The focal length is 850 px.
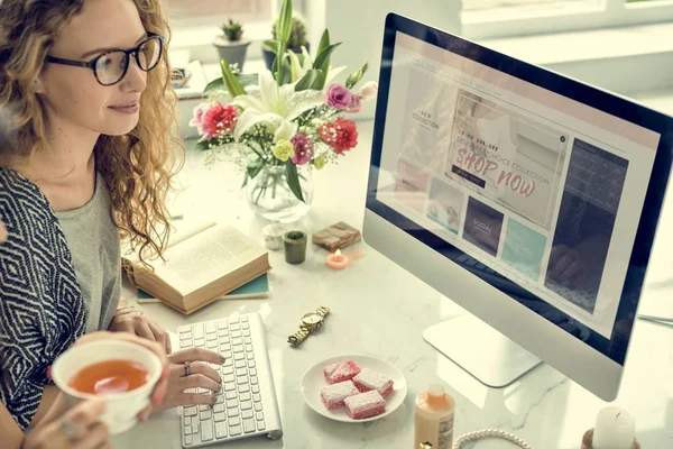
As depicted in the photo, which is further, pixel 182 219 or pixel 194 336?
pixel 182 219

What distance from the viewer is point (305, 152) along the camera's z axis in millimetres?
1633

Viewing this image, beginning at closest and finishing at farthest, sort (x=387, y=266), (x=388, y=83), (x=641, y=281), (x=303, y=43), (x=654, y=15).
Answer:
(x=641, y=281), (x=388, y=83), (x=387, y=266), (x=303, y=43), (x=654, y=15)

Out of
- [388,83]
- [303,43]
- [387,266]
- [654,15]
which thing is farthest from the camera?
[654,15]

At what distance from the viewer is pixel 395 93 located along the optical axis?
140cm

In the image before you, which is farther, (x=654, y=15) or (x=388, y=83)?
(x=654, y=15)

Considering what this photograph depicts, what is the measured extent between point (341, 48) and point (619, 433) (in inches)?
53.4

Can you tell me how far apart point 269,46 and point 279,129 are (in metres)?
0.40

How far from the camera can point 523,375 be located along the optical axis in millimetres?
1376

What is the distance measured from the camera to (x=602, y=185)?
3.63ft

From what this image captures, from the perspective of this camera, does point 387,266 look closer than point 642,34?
Yes

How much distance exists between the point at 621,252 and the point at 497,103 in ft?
0.91

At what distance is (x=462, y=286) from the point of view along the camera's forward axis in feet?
4.49

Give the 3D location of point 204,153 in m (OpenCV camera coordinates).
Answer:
(-0.32, -0.17, 2.09)

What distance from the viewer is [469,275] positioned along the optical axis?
1349 millimetres

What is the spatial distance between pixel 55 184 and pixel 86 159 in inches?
2.9

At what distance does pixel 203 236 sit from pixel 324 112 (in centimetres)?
34

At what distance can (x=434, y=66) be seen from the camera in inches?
51.6

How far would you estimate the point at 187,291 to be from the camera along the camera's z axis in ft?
4.98

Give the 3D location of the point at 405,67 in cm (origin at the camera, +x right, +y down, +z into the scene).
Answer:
(11, -25, 137)

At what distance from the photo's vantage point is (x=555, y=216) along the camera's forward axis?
1179 millimetres

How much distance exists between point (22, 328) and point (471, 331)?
731 millimetres

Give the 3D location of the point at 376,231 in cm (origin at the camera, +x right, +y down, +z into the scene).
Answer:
(7, 1, 152)
